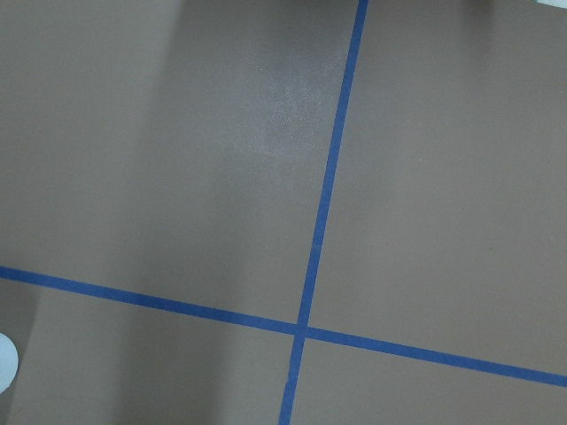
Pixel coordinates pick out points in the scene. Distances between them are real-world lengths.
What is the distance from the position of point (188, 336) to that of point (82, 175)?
18.2 cm

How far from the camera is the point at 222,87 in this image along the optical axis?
16.31 inches

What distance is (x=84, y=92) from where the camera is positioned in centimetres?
40.2

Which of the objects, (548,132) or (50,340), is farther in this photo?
(548,132)

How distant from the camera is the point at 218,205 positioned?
0.394m

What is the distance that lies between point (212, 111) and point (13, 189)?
0.199 meters

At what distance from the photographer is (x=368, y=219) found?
1.326ft

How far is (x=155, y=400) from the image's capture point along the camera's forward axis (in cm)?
36.0

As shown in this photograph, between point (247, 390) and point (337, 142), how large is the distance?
25.0cm

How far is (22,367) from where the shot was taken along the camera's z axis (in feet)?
1.167

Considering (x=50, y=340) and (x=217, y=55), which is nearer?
(x=50, y=340)

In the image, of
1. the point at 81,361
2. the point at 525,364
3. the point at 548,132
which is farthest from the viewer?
the point at 548,132

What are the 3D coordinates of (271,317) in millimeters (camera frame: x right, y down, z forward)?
(-11, 99, 381)

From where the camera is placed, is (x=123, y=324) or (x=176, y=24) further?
(x=176, y=24)

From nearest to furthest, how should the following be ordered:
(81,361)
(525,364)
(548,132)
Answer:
1. (81,361)
2. (525,364)
3. (548,132)

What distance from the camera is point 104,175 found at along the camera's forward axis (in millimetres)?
390

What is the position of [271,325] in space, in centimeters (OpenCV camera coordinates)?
(-1.1, 10.6, 38.0)

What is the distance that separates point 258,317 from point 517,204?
0.941ft

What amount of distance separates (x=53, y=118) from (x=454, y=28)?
0.428 m

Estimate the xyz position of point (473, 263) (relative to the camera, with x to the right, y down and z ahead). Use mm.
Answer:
(188, 52, 405)

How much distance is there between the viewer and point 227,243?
38.9 cm

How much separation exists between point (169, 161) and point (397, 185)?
8.93 inches

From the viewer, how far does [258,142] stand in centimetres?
40.7
